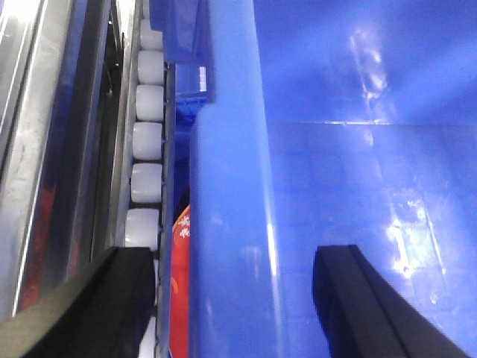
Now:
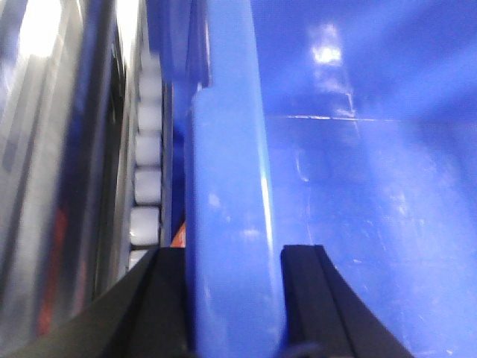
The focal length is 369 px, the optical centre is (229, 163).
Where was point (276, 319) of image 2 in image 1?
moved
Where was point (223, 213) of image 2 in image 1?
moved
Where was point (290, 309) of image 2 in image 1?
on the gripper
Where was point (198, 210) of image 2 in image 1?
moved
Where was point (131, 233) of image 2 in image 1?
[125, 241]
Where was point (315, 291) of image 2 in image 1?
on the gripper
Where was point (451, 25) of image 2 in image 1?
out of view
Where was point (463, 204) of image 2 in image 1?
out of view
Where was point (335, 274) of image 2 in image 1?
on the gripper
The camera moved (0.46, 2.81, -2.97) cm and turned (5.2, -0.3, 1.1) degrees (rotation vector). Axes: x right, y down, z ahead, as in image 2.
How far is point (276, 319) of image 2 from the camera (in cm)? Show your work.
Same point in image 1: it moved, so can't triangulate
Estimated depth ~ 8.0 cm
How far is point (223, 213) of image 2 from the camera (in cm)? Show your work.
Same point in image 1: it moved, so can't triangulate
Estimated depth ~ 8.7 cm
